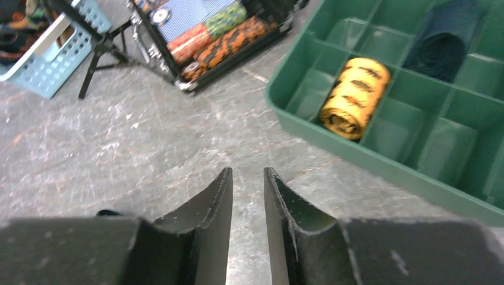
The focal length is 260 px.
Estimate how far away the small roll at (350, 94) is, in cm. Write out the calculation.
True size: about 5.0 cm
Edge pixels: (335, 86), (375, 107)
Apparent size = sqrt((375 - 335)^2 + (107 - 86)^2) = 45 px
Depth = focal length * true size / apparent size = 260 * 5.0 / 45 = 28.9 cm
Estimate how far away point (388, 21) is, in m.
0.372
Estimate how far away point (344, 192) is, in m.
0.328
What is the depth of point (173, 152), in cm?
39.6
